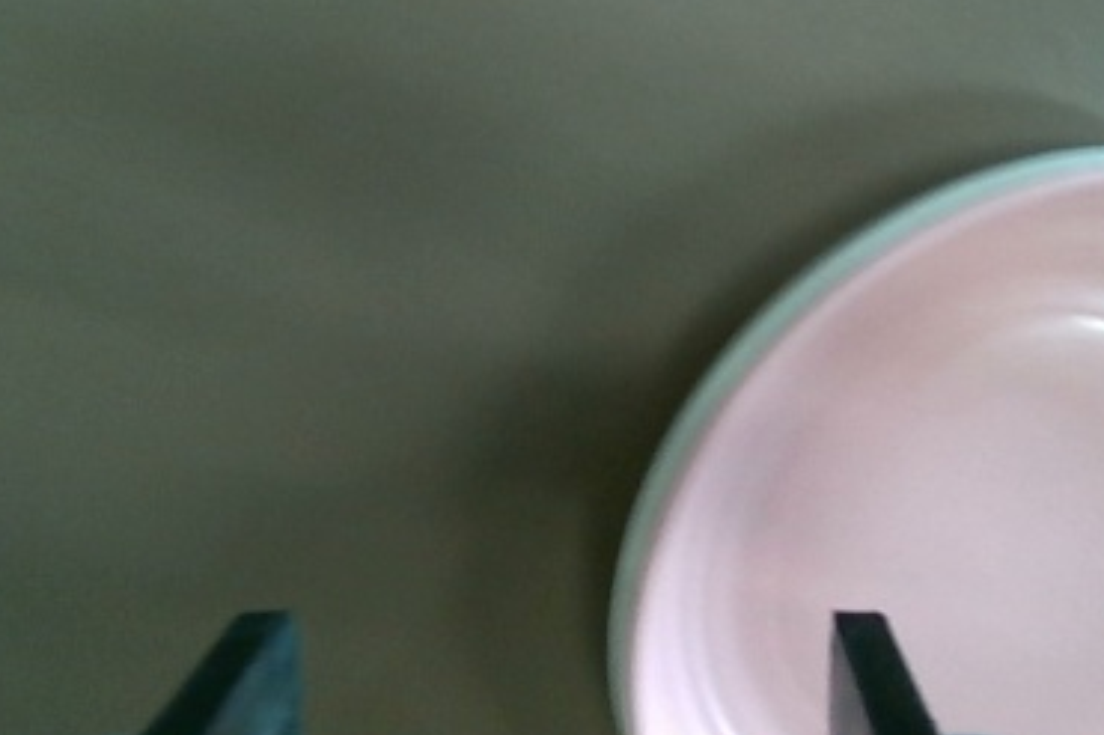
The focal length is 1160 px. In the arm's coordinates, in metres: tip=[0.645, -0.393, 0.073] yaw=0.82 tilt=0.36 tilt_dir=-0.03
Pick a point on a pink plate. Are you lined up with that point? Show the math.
Pink plate: at (1072, 510)
Spot straight below the gripper: (488, 395)
Gap right in the picture ≈ 0.129 m
Gap up in the picture ≈ -0.042 m
Picture right, in the arm's axes = (cos(yaw), sin(yaw)) = (cos(0.82), sin(0.82)) = (0.682, 0.731)
Picture up, in the arm's axes = (-sin(yaw), cos(yaw)) = (-0.731, 0.682)
Move = gap right · picture right + gap up · picture up = 0.129 · (0.682, 0.731) + (-0.042) · (-0.731, 0.682) = (0.119, 0.066) m
Goal = tip + move = (0.645, -0.393) + (0.119, 0.066) = (0.764, -0.327) m
Distance to move = √(0.119² + 0.066²) = 0.136 m
Lined up (within 0.02 m)? 0.136 ≥ 0.02, so no
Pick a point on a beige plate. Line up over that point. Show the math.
Beige plate: at (715, 391)
Spot straight below the gripper: (488, 395)
Gap right in the picture ≈ 0.043 m
Gap up in the picture ≈ 0.004 m
Picture right, in the arm's axes = (cos(yaw), sin(yaw)) = (cos(0.82), sin(0.82)) = (0.682, 0.731)
Picture up, in the arm's axes = (-sin(yaw), cos(yaw)) = (-0.731, 0.682)
Move = gap right · picture right + gap up · picture up = 0.043 · (0.682, 0.731) + 0.004 · (-0.731, 0.682) = (0.026, 0.034) m
Goal = tip + move = (0.645, -0.393) + (0.026, 0.034) = (0.671, -0.359) m
Distance to move = √(0.026² + 0.034²) = 0.043 m
Lined up to begin with (within 0.02 m)? 0.043 ≥ 0.02, so no
